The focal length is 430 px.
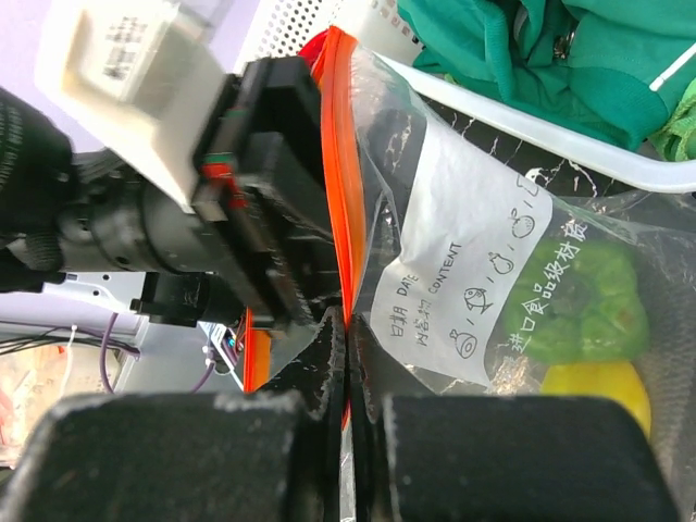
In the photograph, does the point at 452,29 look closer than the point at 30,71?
Yes

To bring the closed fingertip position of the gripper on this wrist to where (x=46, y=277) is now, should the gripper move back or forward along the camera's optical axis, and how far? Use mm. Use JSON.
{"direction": "forward", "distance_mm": 54}

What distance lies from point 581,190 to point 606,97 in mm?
75

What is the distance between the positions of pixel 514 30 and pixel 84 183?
9.72 inches

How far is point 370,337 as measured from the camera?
116mm

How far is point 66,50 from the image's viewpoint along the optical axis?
10.5cm

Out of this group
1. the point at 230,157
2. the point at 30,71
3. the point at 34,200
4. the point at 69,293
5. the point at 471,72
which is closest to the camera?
the point at 230,157

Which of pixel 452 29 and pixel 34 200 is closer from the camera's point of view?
pixel 34 200

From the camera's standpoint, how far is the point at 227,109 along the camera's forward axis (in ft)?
0.475

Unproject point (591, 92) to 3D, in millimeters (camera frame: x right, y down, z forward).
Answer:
(148, -107, 261)

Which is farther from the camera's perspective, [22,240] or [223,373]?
[223,373]

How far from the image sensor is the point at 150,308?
45.8 cm

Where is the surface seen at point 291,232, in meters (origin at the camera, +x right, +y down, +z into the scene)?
(-0.022, -0.012, 0.153)

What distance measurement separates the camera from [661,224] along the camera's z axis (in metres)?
0.260

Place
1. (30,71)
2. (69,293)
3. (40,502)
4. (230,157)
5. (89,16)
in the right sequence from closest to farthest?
1. (40,502)
2. (89,16)
3. (230,157)
4. (69,293)
5. (30,71)

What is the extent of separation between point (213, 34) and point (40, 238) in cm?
63.3

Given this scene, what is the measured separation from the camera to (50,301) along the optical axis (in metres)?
0.726

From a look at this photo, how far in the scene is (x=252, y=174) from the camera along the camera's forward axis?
0.422 feet

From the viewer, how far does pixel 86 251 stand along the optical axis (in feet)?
0.578

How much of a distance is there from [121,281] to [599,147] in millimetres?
441

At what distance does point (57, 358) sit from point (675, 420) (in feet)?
2.898

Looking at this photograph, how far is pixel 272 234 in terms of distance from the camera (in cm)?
14.6

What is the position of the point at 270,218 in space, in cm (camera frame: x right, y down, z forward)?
(-2.7, -1.6, 14.2)

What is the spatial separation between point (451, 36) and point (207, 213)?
10.60 inches

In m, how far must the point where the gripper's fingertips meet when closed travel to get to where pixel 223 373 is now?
0.487

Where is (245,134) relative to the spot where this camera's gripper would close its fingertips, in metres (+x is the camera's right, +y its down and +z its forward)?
(-0.033, -0.062, -0.013)

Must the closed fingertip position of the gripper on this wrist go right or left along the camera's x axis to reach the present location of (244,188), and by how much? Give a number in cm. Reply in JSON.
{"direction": "left", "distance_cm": 3.2}
